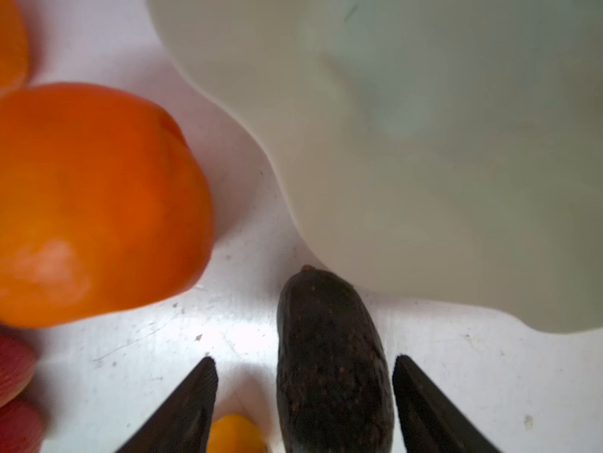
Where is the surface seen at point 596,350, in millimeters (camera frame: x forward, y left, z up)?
(145, -169, -66)

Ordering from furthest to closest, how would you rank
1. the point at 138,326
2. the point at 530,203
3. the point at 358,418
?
the point at 138,326 > the point at 530,203 > the point at 358,418

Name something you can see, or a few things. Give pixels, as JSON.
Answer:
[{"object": "dark bumpy avocado", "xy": [330, 353]}]

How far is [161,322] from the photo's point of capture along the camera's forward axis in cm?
13.5

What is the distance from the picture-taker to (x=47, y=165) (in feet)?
0.203

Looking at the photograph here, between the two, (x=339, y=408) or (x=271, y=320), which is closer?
(x=339, y=408)

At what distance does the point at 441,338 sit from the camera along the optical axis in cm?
14.1

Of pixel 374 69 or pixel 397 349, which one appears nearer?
pixel 374 69

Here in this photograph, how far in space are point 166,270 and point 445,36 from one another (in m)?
0.151

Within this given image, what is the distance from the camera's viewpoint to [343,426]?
0.232ft

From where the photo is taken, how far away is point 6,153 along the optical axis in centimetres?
6.2

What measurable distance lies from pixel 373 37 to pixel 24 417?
0.238 meters

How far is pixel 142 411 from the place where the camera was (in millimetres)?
140

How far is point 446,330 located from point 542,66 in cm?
13.2

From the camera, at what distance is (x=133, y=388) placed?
13.8cm

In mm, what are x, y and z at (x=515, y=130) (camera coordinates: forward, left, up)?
(121, -103, 43)

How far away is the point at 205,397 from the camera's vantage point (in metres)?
0.083

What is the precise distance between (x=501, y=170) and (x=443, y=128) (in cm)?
3.2
